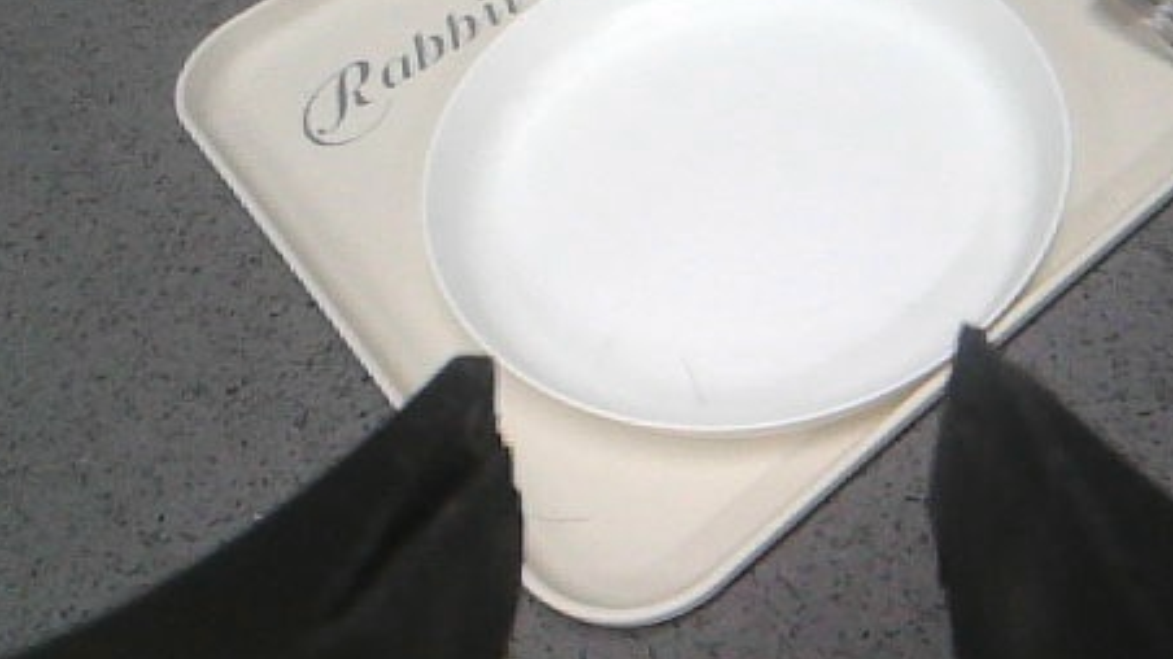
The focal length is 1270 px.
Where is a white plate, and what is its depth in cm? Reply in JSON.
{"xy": [730, 185], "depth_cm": 37.3}
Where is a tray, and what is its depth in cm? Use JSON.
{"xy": [315, 94], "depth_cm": 42.5}
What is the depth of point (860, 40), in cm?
40.2
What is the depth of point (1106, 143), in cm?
36.7
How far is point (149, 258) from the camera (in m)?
0.39
